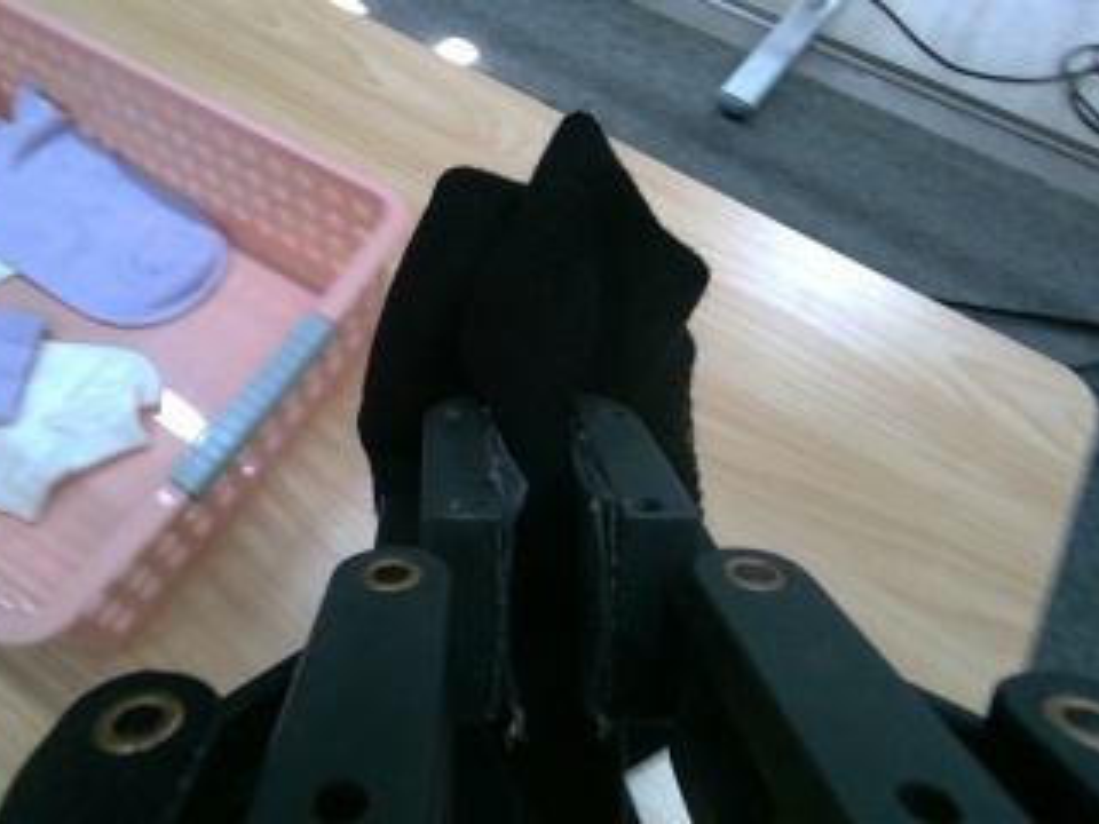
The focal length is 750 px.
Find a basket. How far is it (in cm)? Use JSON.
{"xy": [235, 358], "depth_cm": 35.6}
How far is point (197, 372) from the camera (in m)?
0.352
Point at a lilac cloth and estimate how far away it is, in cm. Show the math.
Location: (22, 187)
Edge pixels: (28, 277), (115, 158)
Span in the image = sqrt((115 - 28)^2 + (277 - 158)^2) = 147 px
True span: about 7.8 cm
Depth = focal length * true span / span in the image = 750 * 7.8 / 147 = 39.8 cm
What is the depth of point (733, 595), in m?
0.067
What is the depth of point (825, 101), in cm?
134.3
